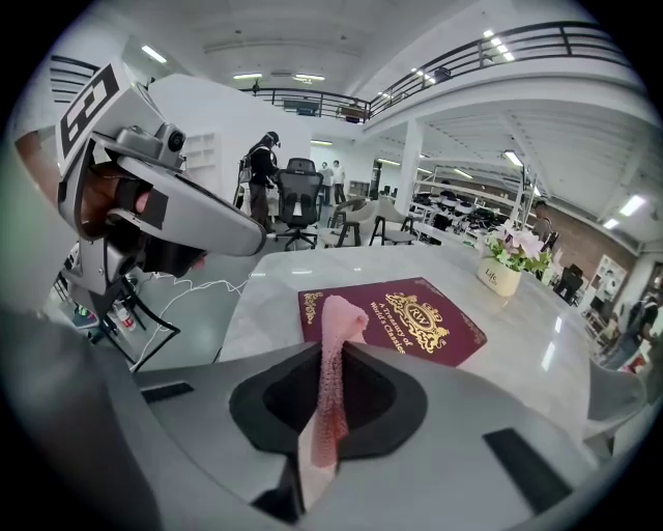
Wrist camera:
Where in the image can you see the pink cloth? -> column 333, row 363
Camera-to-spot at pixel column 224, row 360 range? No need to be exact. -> 15 cm
